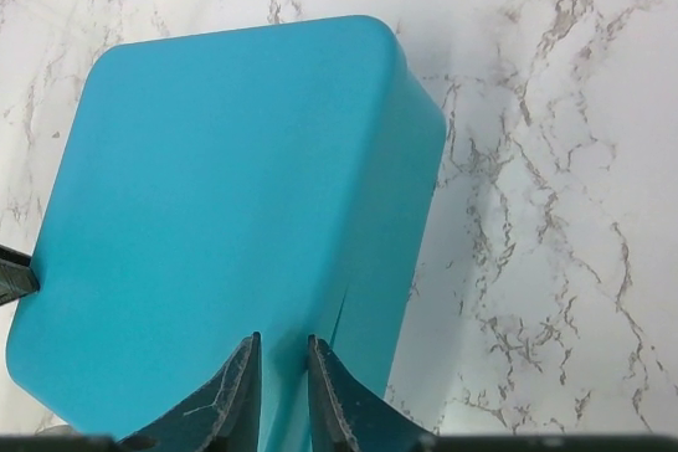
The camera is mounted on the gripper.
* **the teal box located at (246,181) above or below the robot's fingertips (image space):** above
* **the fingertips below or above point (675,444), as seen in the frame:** above
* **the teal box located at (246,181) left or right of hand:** left
